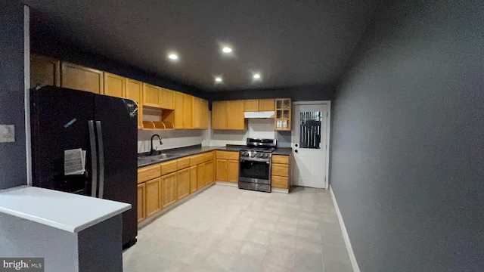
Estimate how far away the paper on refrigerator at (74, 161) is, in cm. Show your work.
Edges: (74, 148), (74, 174)
True span ≈ 24.3 cm
Apparent span = 174 − 148 = 26 px
Focal length ≈ 190 px
Depth = focal length × true span ÷ apparent span = 190 × 24.3 ÷ 26 = 177.6 cm
